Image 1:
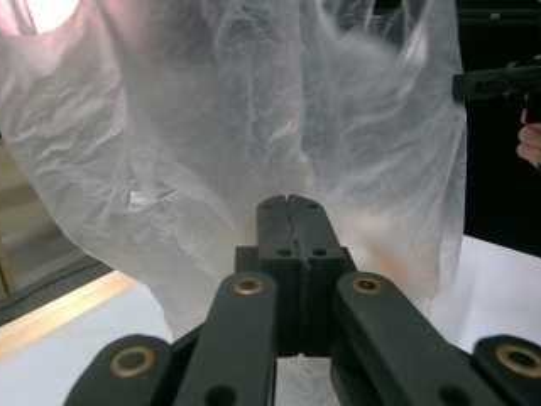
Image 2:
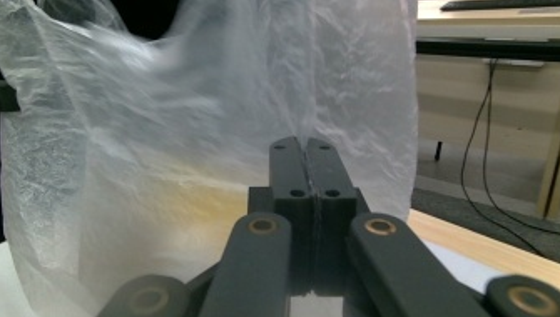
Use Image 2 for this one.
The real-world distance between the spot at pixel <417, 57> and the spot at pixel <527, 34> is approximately 399 millimeters.
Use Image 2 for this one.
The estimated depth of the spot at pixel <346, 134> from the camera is 164 millimeters.
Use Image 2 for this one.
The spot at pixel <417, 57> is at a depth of 1451 millimeters.
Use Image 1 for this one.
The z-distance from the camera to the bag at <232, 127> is 146 millimeters.
